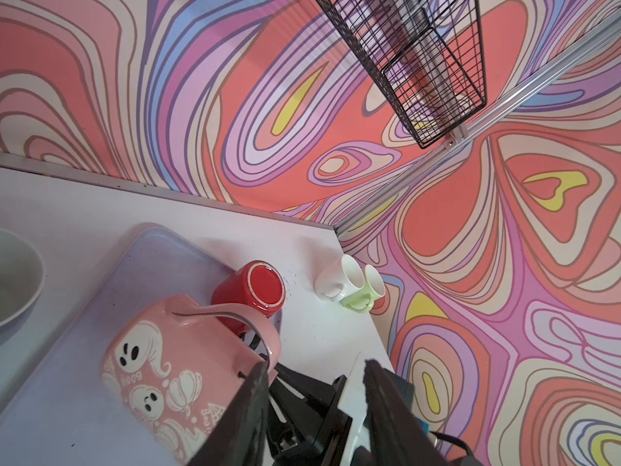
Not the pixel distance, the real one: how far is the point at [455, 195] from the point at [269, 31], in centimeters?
60.3 cm

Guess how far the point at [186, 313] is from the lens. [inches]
8.3 in

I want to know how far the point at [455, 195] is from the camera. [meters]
0.709 m

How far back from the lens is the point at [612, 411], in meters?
0.498 m

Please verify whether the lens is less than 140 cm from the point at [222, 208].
yes

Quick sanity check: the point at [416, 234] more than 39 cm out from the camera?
yes

